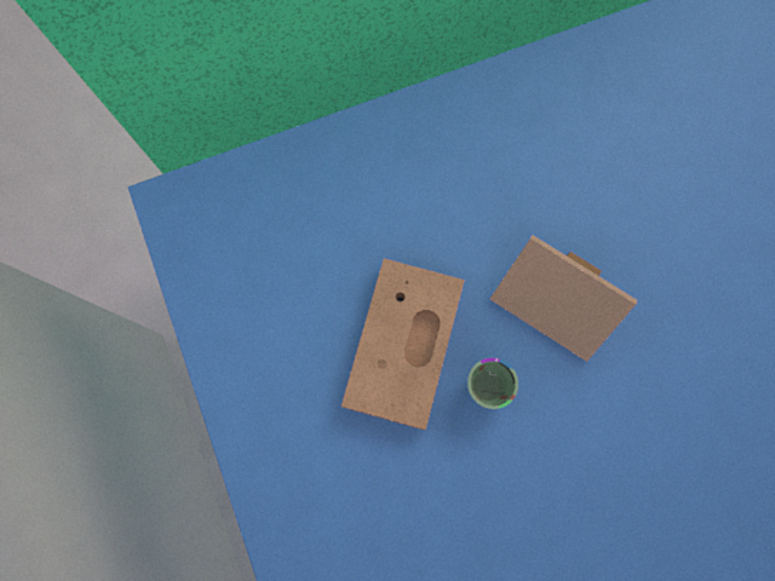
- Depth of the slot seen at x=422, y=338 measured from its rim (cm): 1.6
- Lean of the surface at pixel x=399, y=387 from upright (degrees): 90
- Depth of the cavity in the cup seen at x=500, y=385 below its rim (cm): 4.6
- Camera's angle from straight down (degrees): 12
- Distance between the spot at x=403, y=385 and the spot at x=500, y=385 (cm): 12.7
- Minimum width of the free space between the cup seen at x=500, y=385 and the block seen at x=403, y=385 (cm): 3.5
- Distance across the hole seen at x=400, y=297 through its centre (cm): 1.2
